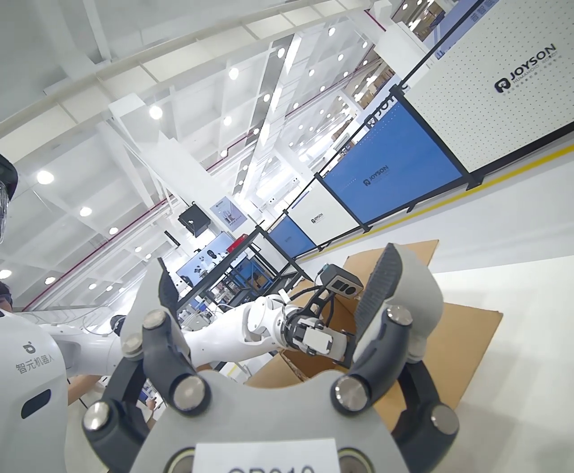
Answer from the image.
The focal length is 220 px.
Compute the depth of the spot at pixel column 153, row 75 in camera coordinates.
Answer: approximately 3.31 metres
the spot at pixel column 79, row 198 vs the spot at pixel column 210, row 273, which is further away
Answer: the spot at pixel column 79, row 198
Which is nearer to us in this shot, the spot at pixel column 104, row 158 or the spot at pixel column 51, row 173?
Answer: the spot at pixel column 51, row 173
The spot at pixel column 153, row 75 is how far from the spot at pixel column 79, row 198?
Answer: approximately 2.64 metres
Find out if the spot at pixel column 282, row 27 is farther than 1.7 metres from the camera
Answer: yes
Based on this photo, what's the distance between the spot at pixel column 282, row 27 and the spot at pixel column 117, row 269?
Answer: approximately 6.48 metres
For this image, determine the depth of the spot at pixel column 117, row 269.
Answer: approximately 5.13 metres
